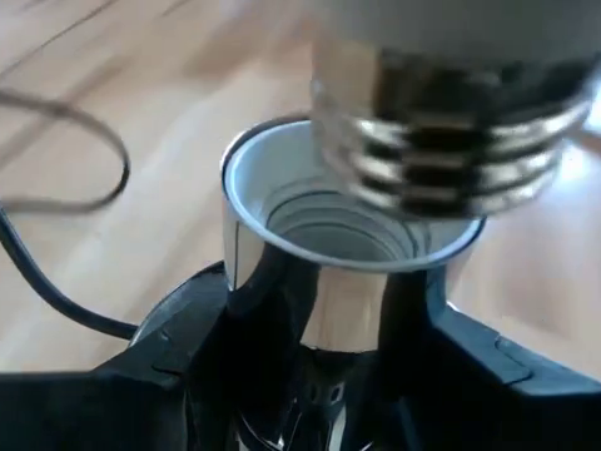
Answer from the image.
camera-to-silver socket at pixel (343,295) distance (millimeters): 64
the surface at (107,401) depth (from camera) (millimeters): 38
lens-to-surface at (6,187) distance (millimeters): 205
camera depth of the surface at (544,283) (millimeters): 272
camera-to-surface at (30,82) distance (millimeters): 253
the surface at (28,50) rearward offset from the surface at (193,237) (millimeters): 49
